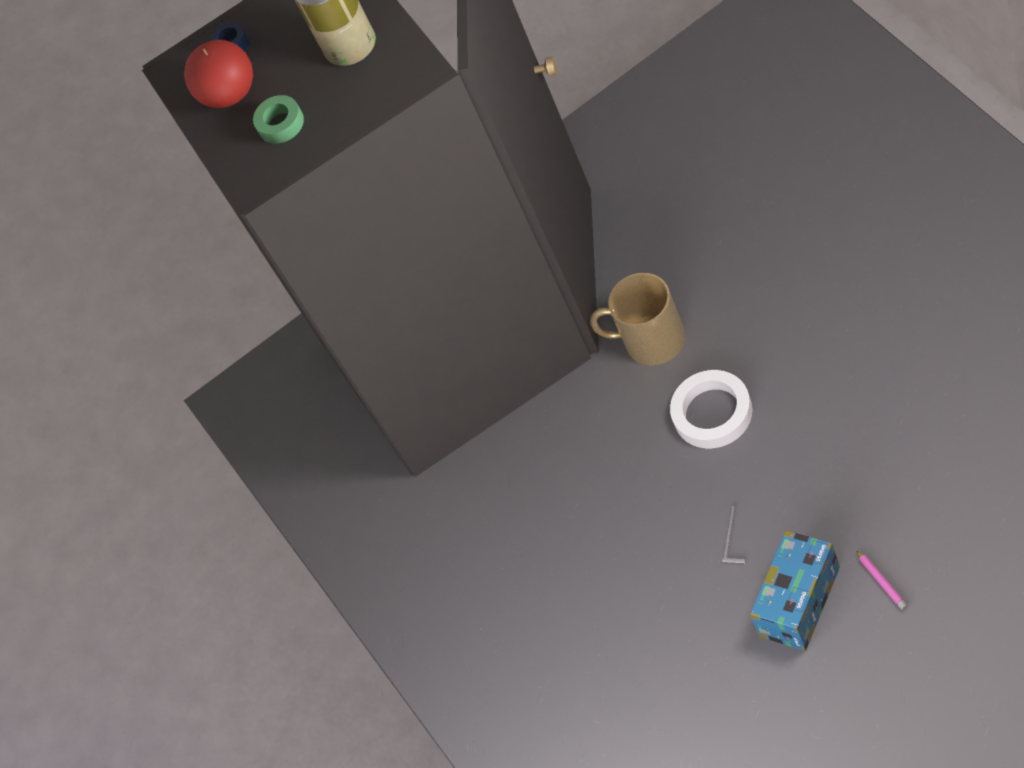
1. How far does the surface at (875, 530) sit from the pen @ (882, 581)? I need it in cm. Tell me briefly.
Straight line: 8 cm.
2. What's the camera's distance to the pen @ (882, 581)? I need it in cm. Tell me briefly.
Approximately 282 cm.
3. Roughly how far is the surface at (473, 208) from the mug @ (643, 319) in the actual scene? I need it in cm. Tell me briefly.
Around 45 cm, point to point.
